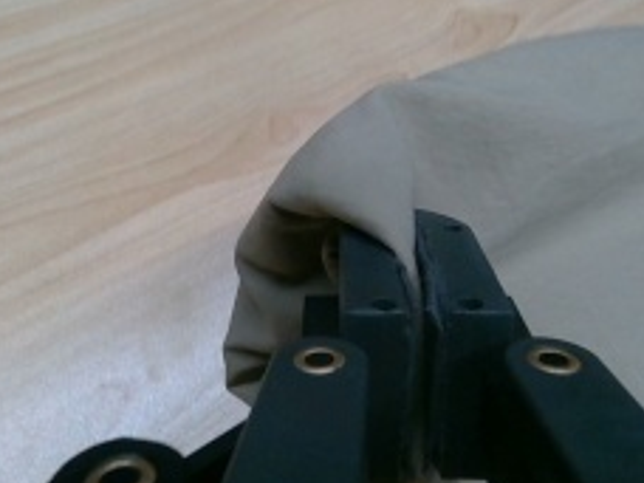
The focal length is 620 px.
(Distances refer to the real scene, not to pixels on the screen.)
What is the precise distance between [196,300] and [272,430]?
0.133 m

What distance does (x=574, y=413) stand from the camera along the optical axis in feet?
0.205

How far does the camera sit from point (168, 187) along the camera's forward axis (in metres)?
0.212

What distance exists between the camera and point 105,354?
0.590 ft

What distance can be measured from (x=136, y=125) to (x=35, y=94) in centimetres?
4.1

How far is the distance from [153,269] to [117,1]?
0.431 ft

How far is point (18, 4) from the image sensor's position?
253 mm

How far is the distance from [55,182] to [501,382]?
18.1 centimetres

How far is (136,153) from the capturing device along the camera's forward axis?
0.218m

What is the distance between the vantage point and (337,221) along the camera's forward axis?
0.107 metres

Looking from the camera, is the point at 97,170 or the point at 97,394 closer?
the point at 97,394

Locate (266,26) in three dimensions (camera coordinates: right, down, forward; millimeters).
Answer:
(-23, -90, 257)

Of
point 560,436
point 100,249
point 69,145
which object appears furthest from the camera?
point 69,145

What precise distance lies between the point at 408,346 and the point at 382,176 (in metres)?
0.034

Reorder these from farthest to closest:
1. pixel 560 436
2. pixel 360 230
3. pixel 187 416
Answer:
1. pixel 187 416
2. pixel 360 230
3. pixel 560 436

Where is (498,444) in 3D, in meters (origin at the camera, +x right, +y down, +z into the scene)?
(0.022, 0.025, 0.074)

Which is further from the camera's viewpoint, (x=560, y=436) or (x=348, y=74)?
(x=348, y=74)

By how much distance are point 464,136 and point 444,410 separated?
7.2 centimetres

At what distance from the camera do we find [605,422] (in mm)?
61

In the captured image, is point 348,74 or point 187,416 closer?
point 187,416

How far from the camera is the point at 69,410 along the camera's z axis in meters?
0.171

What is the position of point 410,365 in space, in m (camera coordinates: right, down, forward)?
(0.012, 0.016, 0.081)

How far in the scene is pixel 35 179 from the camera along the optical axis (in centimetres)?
21.0
